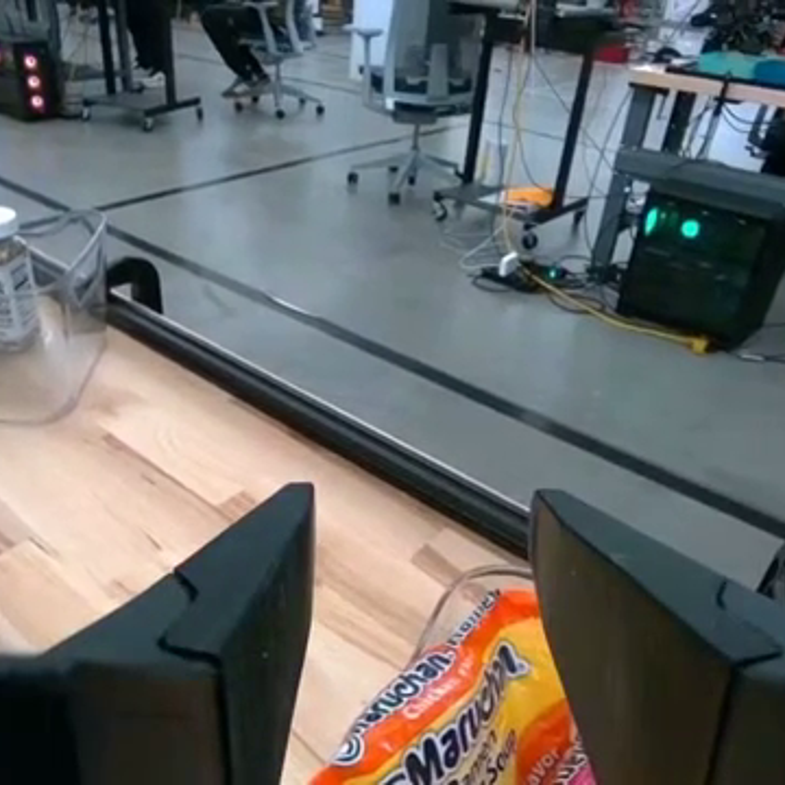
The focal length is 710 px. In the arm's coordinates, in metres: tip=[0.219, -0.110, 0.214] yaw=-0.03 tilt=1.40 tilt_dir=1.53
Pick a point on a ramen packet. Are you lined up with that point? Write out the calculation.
Ramen packet: at (459, 709)
Where the gripper would land if it went straight down: below the picture
Offset right in the picture ≈ 0.029 m
Offset up in the picture ≈ 0.064 m
Picture right, in the arm's axes = (cos(yaw), sin(yaw)) = (cos(-0.03), sin(-0.03)) = (1.000, -0.030)
Picture up, in the arm's axes = (-sin(yaw), cos(yaw)) = (0.030, 1.000)
Move = offset right × picture right + offset up × picture up = 0.029 × (1.000, -0.030) + 0.064 × (0.030, 1.000) = (0.031, 0.063) m
Target = tip + move = (0.219, -0.110) + (0.031, 0.063) = (0.250, -0.047) m
Distance to move = √(0.031² + 0.063²) = 0.070 m
Lined up (within 0.02 m)? 0.070 ≥ 0.02, so no
